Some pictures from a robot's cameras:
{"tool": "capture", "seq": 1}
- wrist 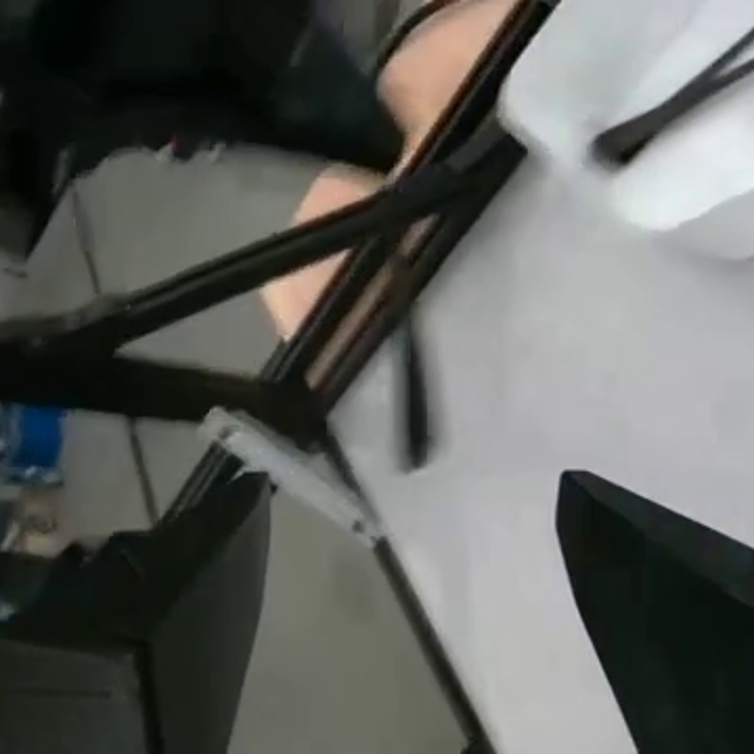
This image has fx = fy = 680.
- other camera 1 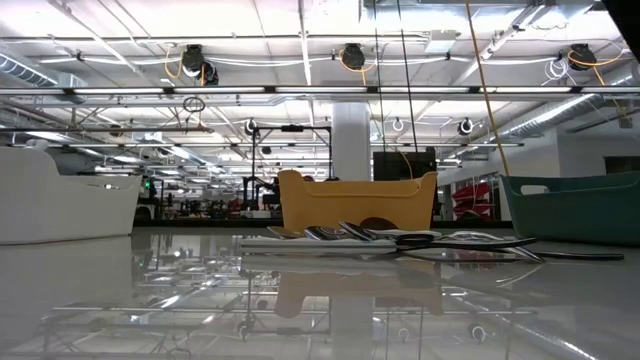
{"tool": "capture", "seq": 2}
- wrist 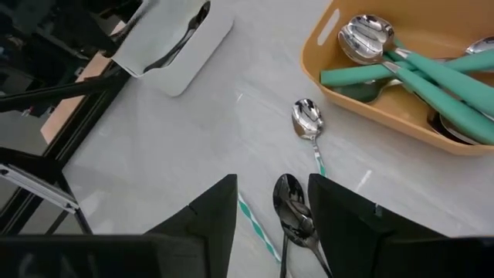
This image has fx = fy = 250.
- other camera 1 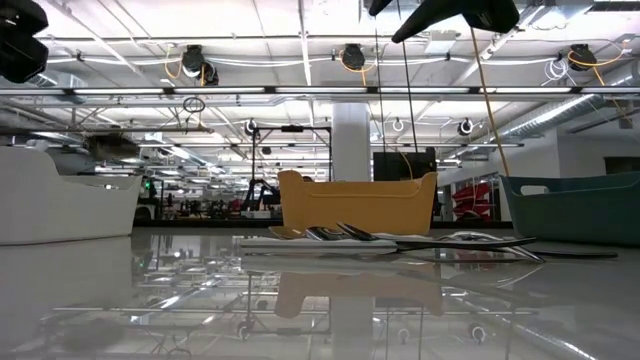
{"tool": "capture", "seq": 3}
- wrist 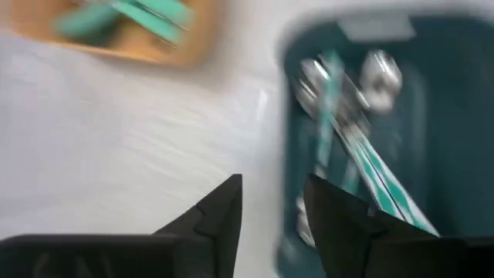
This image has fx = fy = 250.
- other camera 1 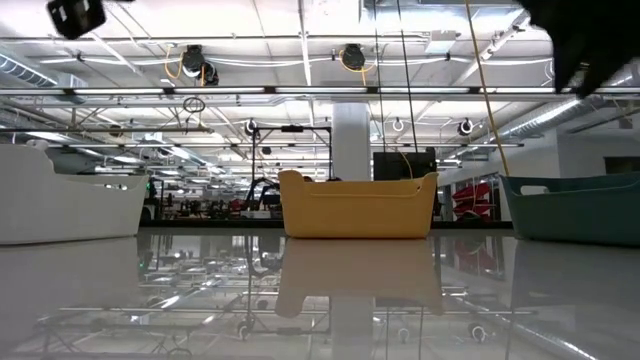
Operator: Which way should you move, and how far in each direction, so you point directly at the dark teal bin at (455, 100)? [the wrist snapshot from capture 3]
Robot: 150 millimetres right; 17 millimetres up.
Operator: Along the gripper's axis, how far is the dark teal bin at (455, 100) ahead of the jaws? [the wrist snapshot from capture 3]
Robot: 94 millimetres.
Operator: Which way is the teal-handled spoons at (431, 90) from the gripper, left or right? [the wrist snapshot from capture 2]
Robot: Right.
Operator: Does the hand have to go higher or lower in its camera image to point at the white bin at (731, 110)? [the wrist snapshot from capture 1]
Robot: Up.
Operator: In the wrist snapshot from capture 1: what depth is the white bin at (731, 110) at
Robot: 333 millimetres.
